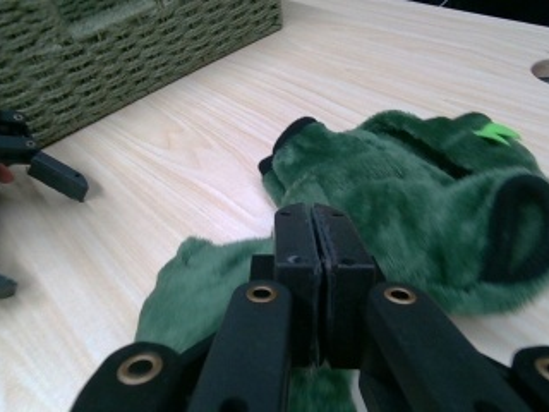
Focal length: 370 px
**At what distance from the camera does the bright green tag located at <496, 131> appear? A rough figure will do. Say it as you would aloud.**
twenty-three centimetres

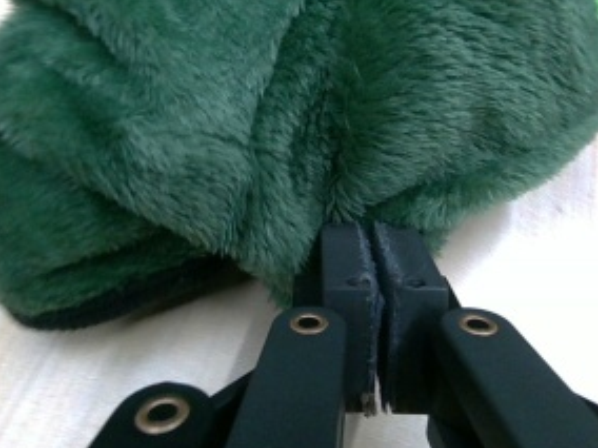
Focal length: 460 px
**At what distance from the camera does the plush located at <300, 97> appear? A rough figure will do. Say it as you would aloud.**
eight centimetres

